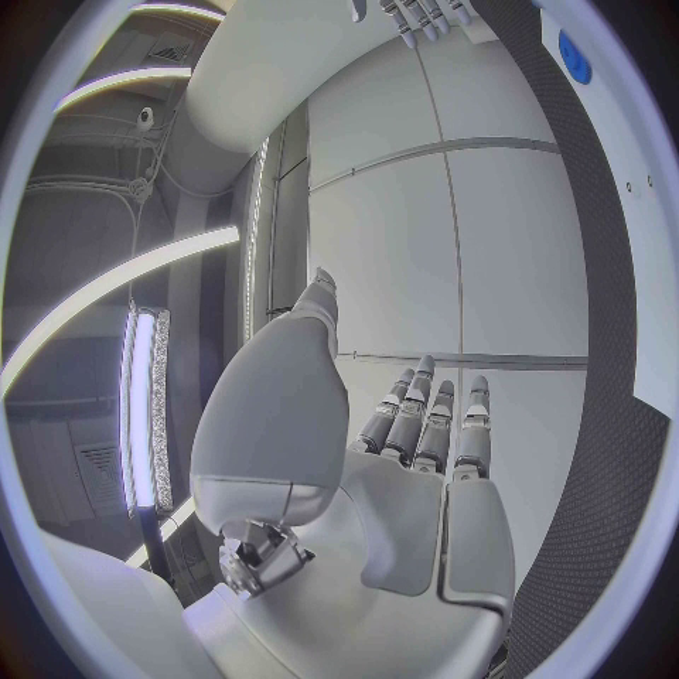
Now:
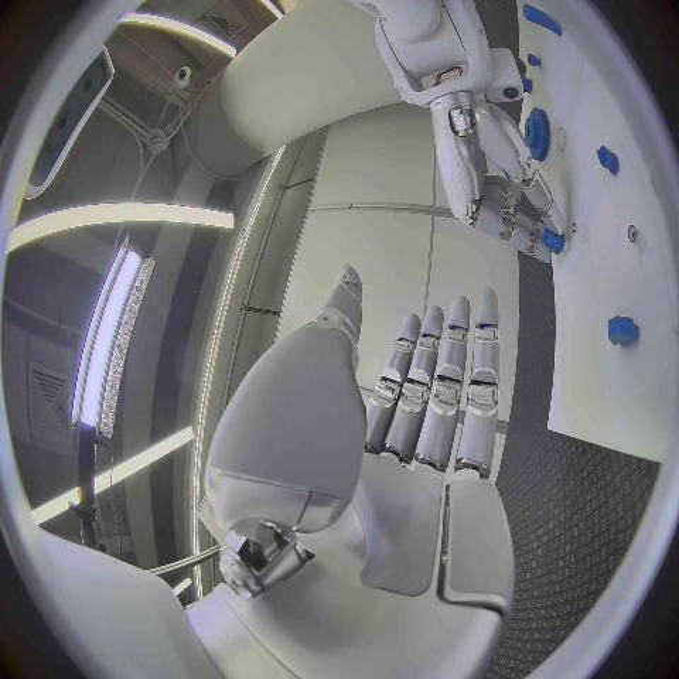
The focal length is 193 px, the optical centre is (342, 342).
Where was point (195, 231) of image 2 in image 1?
[204, 257]
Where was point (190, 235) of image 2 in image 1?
[200, 263]
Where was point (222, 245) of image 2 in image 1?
[234, 259]
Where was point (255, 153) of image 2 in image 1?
[240, 157]
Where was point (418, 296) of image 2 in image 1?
[448, 244]
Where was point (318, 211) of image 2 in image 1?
[320, 189]
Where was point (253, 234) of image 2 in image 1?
[260, 237]
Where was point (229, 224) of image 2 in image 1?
[235, 236]
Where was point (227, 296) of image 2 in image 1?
[250, 307]
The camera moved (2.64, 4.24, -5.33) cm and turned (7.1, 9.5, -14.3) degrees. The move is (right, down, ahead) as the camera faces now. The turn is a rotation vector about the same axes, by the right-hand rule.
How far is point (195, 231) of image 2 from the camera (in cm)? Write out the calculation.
In image 1: (204, 257)
Lens distortion: too large to triangulate
Depth ≈ 133.9 cm
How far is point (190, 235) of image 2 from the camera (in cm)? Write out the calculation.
In image 1: (200, 263)
Lens distortion: too large to triangulate
Depth ≈ 130.6 cm
